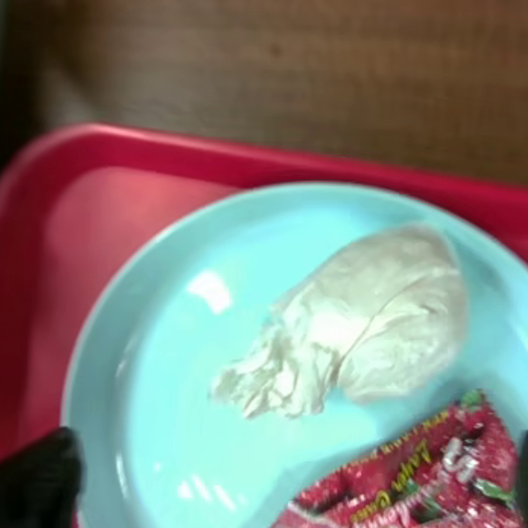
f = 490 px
the light blue bowl at pixel 199,471 left-right relation to gripper: Left.
Fingers up or down in cam image for the light blue bowl at pixel 199,471: Down.
the light blue bowl at pixel 199,471 depth along approach from fingertips: 6 centimetres.
